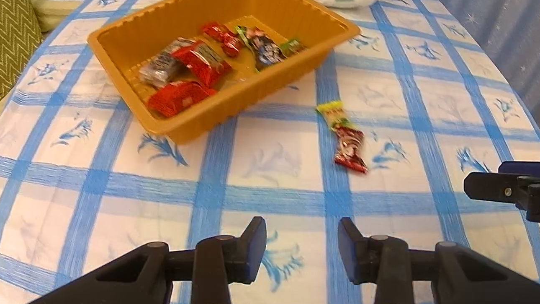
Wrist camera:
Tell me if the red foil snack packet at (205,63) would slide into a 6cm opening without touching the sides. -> Yes.
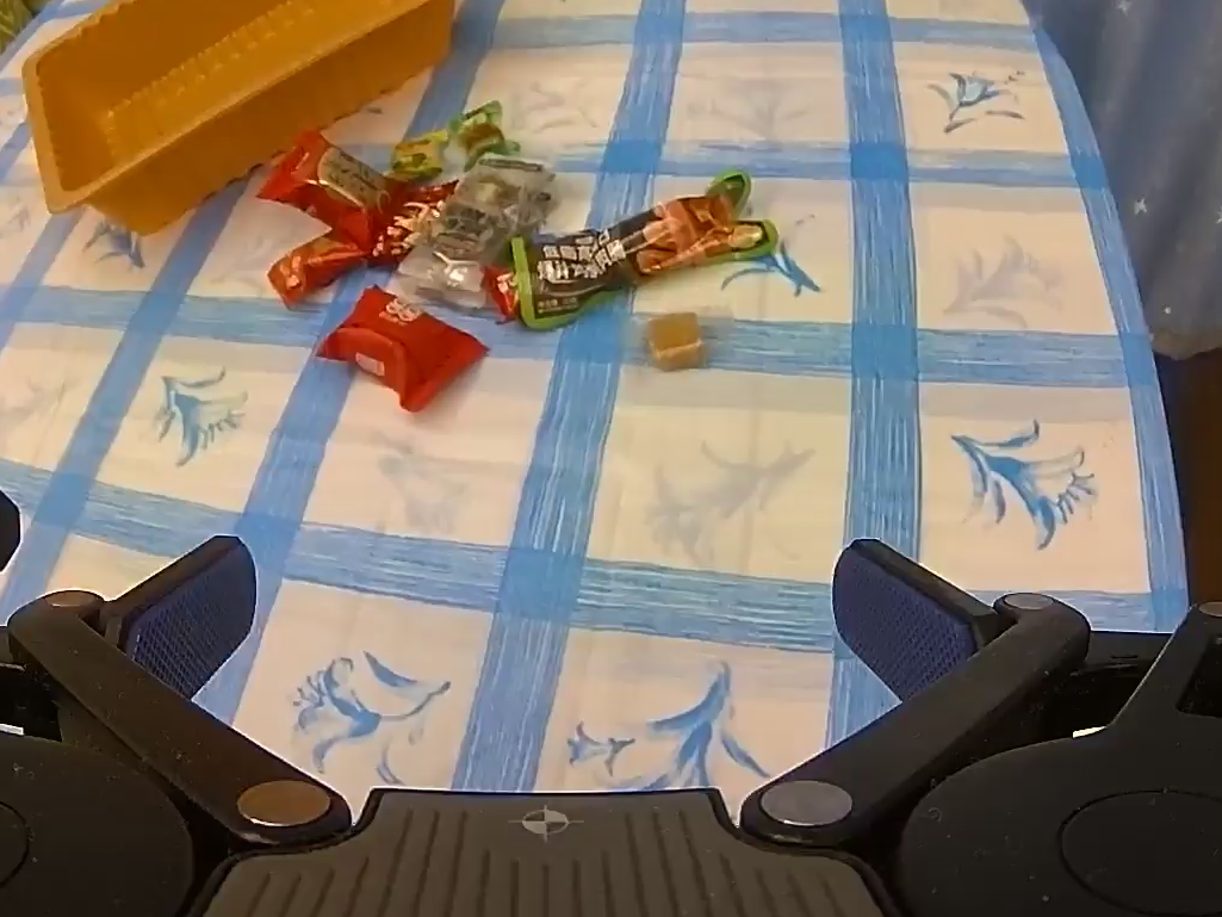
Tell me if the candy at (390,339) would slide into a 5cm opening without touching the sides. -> Yes.
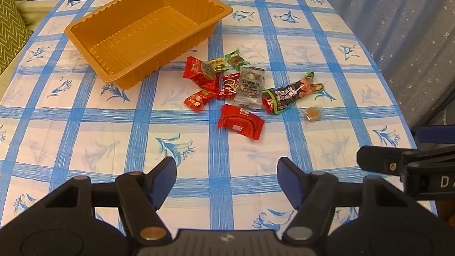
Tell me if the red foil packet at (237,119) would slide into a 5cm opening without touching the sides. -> Yes.
